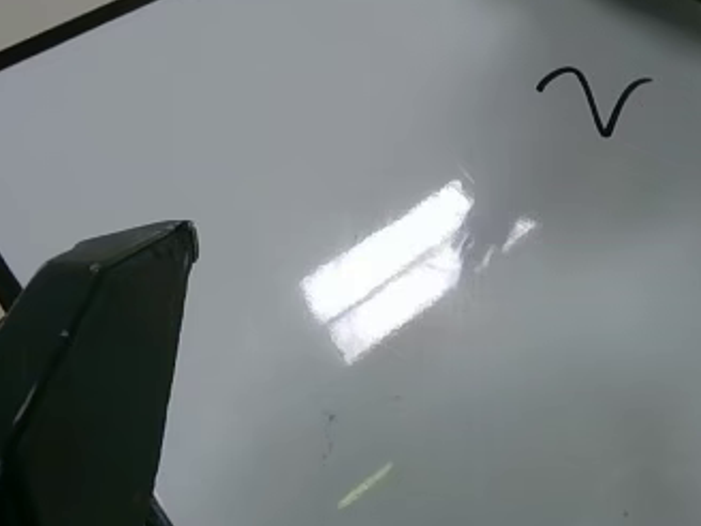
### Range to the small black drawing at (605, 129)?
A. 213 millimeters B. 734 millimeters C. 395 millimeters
A.

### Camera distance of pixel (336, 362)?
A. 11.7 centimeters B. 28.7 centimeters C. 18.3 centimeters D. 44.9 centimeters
C.

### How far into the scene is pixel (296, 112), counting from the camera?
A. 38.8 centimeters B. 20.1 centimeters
B.

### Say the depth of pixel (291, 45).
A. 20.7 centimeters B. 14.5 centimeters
A.

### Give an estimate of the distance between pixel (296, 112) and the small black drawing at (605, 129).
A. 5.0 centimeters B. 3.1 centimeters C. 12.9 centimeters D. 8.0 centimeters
D.

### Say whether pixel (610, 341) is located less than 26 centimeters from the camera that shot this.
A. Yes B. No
A.

